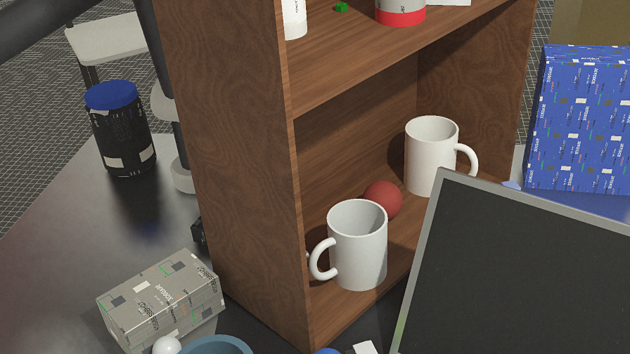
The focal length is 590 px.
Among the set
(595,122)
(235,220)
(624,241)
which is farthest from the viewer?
(595,122)

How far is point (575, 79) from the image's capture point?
0.77 metres

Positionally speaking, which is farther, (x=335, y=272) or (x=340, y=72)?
(x=335, y=272)

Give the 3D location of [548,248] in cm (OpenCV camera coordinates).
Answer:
(21.3, 6.6, 53.8)

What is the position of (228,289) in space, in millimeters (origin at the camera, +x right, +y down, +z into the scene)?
(-108, 140, 733)

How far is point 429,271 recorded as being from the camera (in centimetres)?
60.3

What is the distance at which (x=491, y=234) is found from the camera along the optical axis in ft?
1.85

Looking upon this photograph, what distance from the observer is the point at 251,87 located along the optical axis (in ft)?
1.61

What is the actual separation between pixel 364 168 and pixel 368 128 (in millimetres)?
69

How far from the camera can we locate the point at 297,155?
2.543 ft

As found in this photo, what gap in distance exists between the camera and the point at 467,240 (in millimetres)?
579

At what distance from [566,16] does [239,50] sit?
203.6 centimetres

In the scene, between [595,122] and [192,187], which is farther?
[192,187]

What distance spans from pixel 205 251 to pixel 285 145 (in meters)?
0.37

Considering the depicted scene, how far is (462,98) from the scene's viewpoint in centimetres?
87.3

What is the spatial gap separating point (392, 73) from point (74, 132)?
2168 millimetres

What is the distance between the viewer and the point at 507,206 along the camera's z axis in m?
0.56

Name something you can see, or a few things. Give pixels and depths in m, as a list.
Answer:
- mug [431, 152]: 0.821 m
- box [162, 302]: 0.662 m
- ball [385, 197]: 0.794 m
